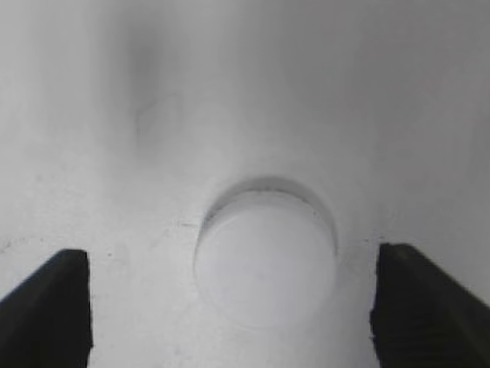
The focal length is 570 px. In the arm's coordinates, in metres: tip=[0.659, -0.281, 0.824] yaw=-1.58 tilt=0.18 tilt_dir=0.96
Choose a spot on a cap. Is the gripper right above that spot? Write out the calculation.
Cap: at (266, 252)
Spot straight below the gripper: (252, 213)
Offset right in the image ≈ 0.004 m
Offset up in the image ≈ -0.012 m
Image right, in the arm's axes = (cos(yaw), sin(yaw)) = (cos(-1.58), sin(-1.58)) = (-0.009, -1.000)
Image up, in the arm's axes = (-sin(yaw), cos(yaw)) = (1.000, -0.009)
Move = offset right × image right + offset up × image up = 0.004 × (-0.009, -1.000) + (-0.012) × (1.000, -0.009) = (-0.012, -0.004) m
Goal = tip + move = (0.659, -0.281) + (-0.012, -0.004) = (0.647, -0.285) m
Length of the move = √((-0.012)² + (-0.004)²) = 0.013 m
Lined up (within 0.02 m)? 0.013 < 0.02, so yes
